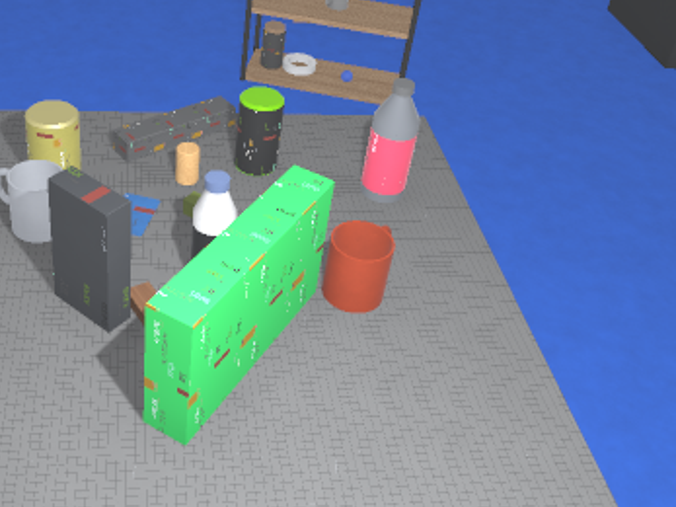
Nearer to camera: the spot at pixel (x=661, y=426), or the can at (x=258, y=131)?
the can at (x=258, y=131)
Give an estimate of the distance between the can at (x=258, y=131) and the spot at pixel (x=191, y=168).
0.11 meters
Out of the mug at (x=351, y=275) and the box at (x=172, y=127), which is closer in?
the mug
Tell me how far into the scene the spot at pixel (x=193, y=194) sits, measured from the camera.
1.22 meters
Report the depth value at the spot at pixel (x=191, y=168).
1.26 meters
